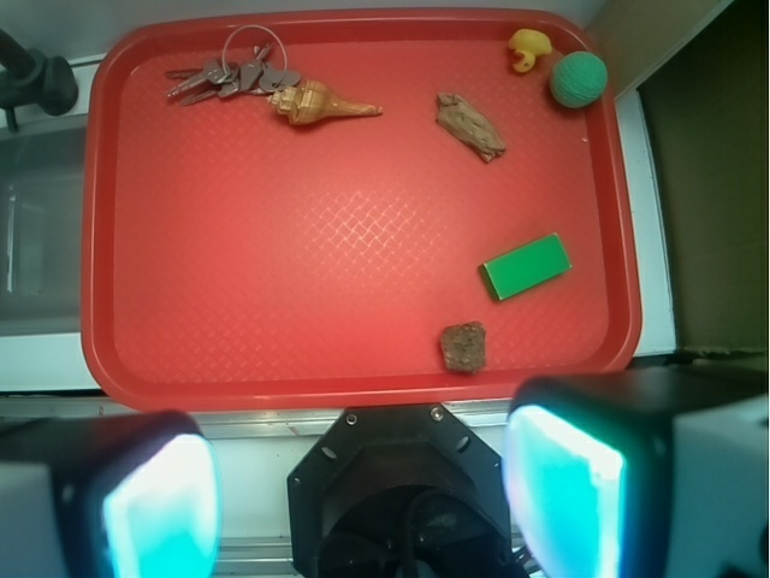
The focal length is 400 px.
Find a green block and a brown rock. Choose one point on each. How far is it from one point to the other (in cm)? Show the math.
Green block: pixel (526, 266), depth ≈ 27.9 cm
Brown rock: pixel (463, 347), depth ≈ 26.0 cm
Gap across the image ≈ 7.3 cm
Depth gap = 27.9 - 26.0 = 1.9 cm
Total distance = √(gap across the image² + depth gap²) = √(7.3² + 1.9²) = 7.5 cm
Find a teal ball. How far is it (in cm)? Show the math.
Position in the image: (578, 81)
Edge pixels: (578, 51), (578, 108)
Size in the image = 108 - 51 = 57 px
Actual size ≈ 4.2 cm
Depth = focal length × actual size / size in the image = 400 × 4.2 / 57 = 29.5 cm
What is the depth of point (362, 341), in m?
0.28
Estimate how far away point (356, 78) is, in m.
0.30
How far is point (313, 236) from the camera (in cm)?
29.1
